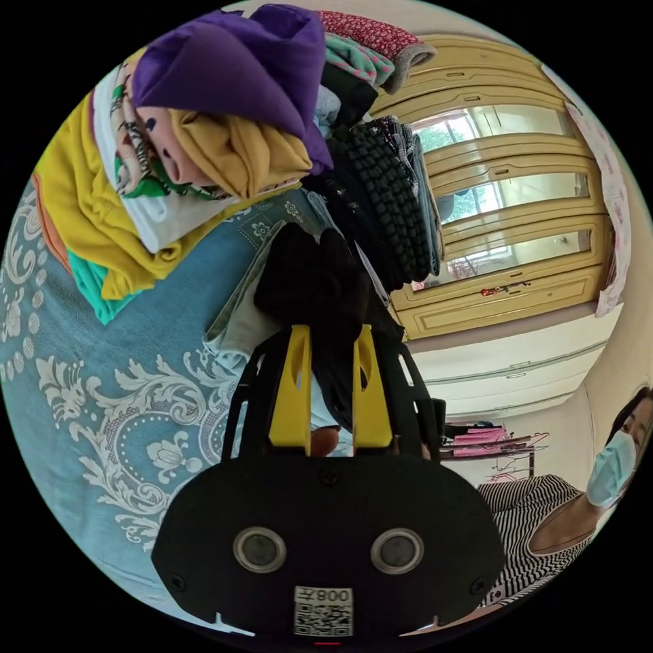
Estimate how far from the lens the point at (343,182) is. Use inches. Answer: 15.9 inches or so.
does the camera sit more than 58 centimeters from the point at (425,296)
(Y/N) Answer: Y
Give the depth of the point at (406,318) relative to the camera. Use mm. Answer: 1688 millimeters or so.
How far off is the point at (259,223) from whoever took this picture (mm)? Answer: Looks like 320 millimeters.
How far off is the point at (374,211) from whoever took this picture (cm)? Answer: I'd estimate 44.1 centimeters.
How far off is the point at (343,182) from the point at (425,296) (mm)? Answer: approx 1245 millimeters
